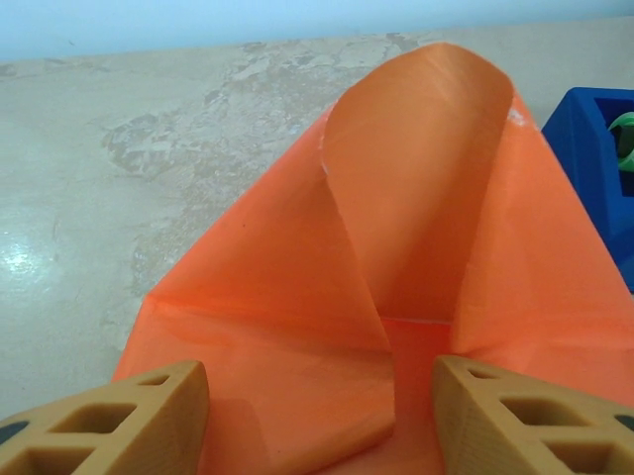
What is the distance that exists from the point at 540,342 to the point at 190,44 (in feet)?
1.73

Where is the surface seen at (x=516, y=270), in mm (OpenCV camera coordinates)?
(45, 8, 86)

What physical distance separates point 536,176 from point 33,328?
30.2cm

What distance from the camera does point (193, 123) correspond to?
370 mm

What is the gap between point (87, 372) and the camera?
24.1 centimetres

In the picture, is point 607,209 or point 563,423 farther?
point 607,209

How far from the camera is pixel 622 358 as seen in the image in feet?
0.28

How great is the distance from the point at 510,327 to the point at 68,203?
0.34m

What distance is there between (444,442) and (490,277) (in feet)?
0.13

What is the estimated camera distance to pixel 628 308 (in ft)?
0.28

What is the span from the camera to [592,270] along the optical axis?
0.09 m

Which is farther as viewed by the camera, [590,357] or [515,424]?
[590,357]

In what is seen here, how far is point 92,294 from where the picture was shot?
27.0 cm

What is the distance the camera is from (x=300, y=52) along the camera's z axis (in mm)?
439

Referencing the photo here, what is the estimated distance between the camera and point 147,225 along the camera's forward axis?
304mm

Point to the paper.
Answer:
(426,198)

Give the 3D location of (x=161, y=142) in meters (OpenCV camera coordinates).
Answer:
(-0.139, -0.085, 0.354)
